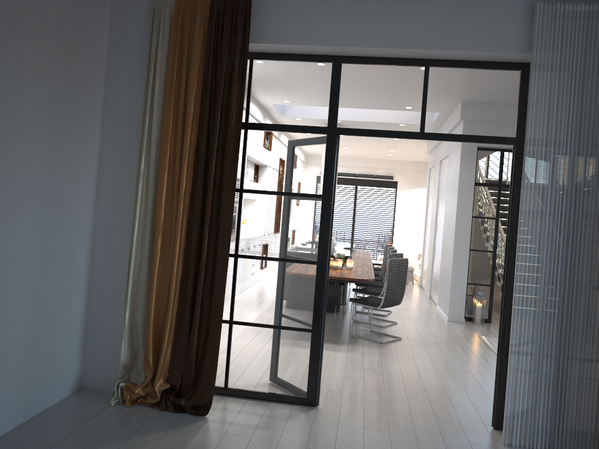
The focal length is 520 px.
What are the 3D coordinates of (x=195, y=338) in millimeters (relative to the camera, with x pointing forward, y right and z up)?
(3697, -744, -908)

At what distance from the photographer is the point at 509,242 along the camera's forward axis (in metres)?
3.80

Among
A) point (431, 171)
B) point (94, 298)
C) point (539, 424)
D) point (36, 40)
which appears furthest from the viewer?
point (431, 171)

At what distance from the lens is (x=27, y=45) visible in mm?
3081

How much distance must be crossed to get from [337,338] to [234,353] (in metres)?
2.43

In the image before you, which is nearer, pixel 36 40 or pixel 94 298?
pixel 36 40

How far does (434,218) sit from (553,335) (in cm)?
687

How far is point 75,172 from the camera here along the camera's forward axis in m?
3.69

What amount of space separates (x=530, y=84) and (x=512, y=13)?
0.52m

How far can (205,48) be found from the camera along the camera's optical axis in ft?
12.6

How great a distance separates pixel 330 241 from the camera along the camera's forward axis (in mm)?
3966

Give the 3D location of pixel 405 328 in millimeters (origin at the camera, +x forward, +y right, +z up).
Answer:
(7141, 1454, -1617)

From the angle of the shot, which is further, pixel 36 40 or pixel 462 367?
pixel 462 367

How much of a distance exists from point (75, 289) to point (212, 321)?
1061 mm

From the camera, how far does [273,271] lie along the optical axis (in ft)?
13.2

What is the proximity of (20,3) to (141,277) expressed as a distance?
6.40 feet

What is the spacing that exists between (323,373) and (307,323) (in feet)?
3.50

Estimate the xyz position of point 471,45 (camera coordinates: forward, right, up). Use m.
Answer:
(3.65, 1.21, 1.16)

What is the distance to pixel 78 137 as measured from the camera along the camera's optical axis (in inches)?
146

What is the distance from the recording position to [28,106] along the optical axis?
313 centimetres

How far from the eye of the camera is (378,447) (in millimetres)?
3353

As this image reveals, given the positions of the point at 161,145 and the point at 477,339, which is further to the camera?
the point at 477,339

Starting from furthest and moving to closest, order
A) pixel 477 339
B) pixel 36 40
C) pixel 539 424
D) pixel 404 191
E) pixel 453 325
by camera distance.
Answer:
pixel 404 191 → pixel 453 325 → pixel 477 339 → pixel 539 424 → pixel 36 40
